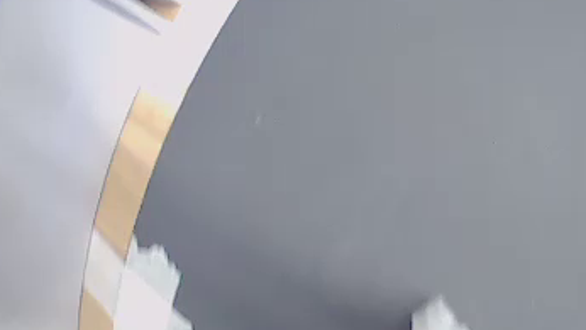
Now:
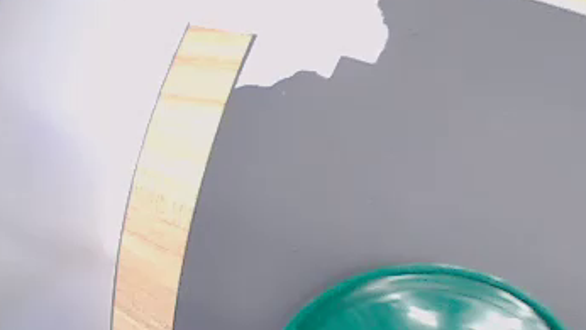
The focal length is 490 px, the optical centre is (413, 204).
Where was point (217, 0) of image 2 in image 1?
out of view
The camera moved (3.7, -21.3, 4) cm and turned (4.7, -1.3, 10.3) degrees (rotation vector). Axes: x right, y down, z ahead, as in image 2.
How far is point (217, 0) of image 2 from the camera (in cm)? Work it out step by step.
Match in image 1: out of view, so can't triangulate
Depth ~ 13.7 cm
